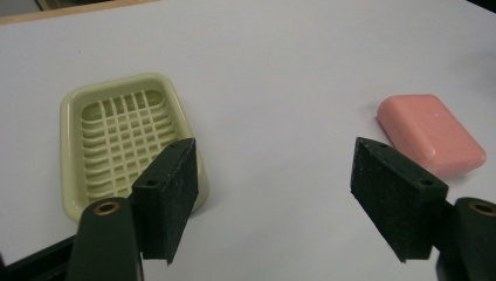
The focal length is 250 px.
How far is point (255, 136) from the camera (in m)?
0.226
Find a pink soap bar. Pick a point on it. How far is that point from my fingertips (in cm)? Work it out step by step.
Where the fingertips would meet: pixel (269, 157), depth ≈ 11.4 cm
Pink soap bar: pixel (429, 137), depth ≈ 20.0 cm
Forward = object depth - fingertip depth = 20.0 - 11.4 = 8.6 cm
Right of the fingertips ≈ 13.4 cm
Down from the fingertips ≈ -1.0 cm
Distance = √(forward² + right² + down²) = √(8.6² + 13.4² + (-1.0)²) = 16.0 cm
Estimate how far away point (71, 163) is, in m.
0.163
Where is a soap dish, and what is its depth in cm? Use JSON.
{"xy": [123, 118], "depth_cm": 21.2}
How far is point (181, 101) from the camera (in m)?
0.247
